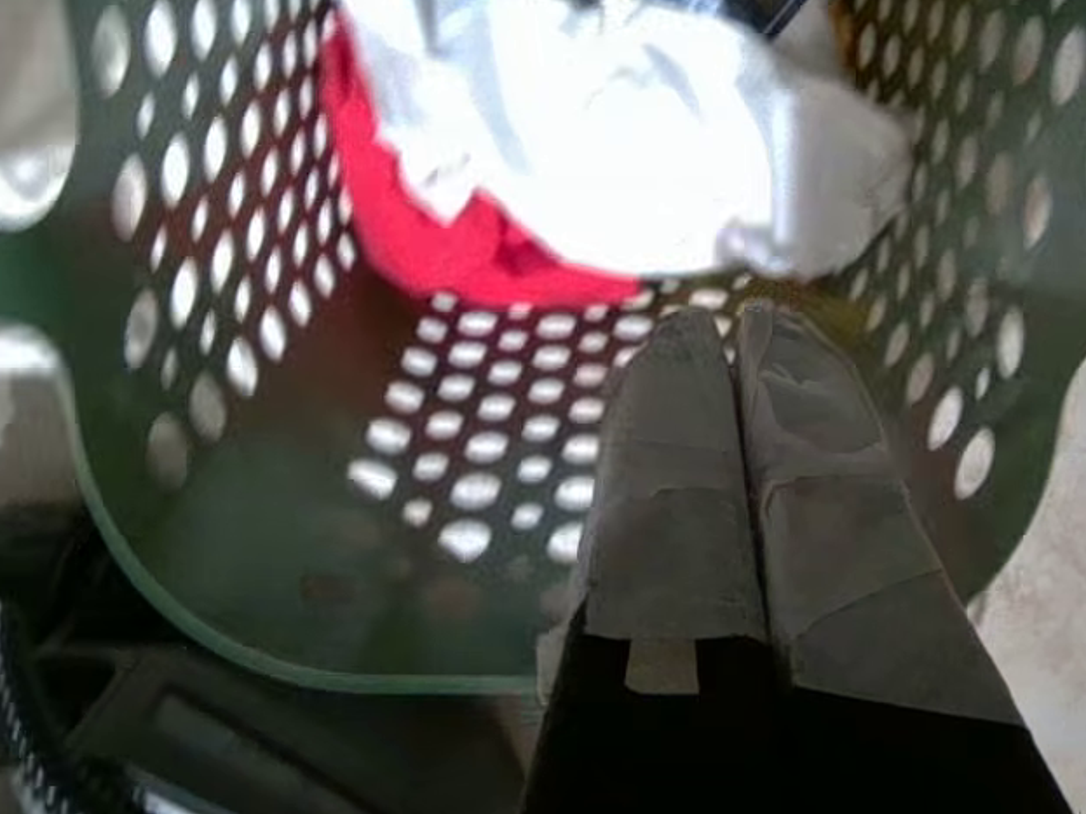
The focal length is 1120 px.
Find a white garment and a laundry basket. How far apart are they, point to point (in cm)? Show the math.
White garment: at (682, 157), depth: about 45.9 cm
Laundry basket: at (333, 427), depth: about 42.9 cm
Difference across the image: about 17.4 cm
Depth difference = 45.9 - 42.9 = 3.0 cm
Straight-line distance = sqrt(difference across the image^2 + depth difference^2) = sqrt(17.4^2 + 3.0^2) = 17.7 cm
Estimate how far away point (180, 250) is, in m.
0.355
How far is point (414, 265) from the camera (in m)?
0.500
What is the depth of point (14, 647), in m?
0.428
